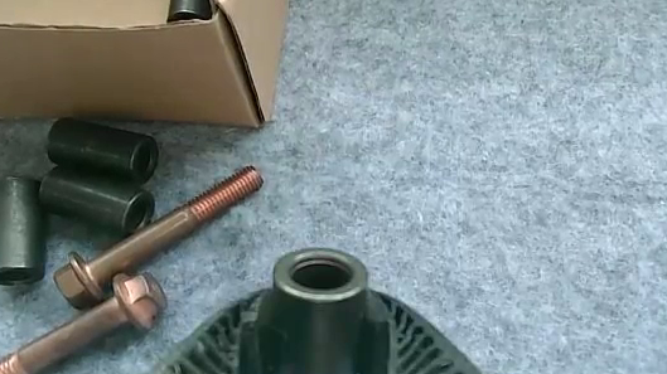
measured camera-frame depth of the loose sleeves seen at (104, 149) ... 20.2 centimetres.
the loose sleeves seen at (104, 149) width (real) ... 1.6 centimetres.
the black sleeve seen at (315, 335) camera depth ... 10.9 centimetres.
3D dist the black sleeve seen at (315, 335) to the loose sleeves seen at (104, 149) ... 13.2 centimetres.
